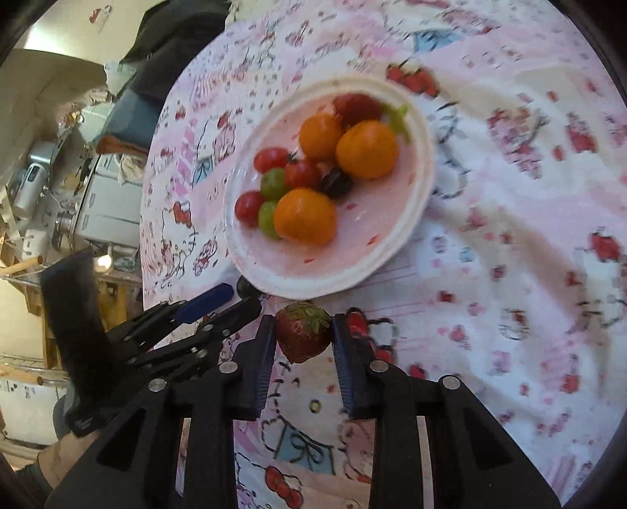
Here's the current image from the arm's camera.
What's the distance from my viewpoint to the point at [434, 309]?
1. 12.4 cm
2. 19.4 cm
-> 1
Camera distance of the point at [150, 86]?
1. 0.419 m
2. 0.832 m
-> 1
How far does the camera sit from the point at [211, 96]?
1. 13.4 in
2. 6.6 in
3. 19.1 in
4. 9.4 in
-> 1
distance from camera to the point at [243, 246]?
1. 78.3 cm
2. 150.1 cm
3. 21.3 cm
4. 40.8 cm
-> 3
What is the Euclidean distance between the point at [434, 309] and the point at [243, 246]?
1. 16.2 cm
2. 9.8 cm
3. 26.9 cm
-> 1
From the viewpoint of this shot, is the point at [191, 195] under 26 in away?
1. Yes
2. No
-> 1
